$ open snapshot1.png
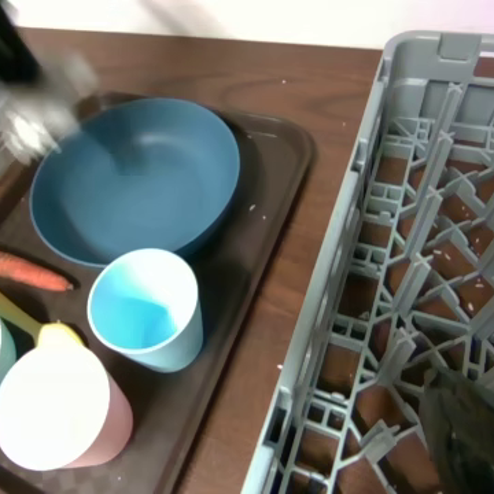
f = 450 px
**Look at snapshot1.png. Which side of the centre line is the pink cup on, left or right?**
left

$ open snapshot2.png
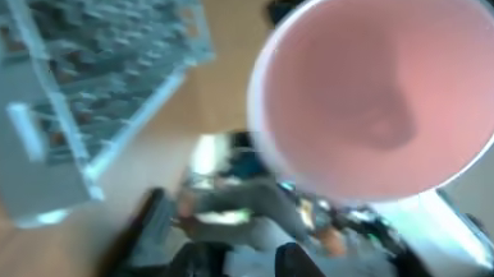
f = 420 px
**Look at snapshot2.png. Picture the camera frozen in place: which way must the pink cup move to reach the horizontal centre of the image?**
left

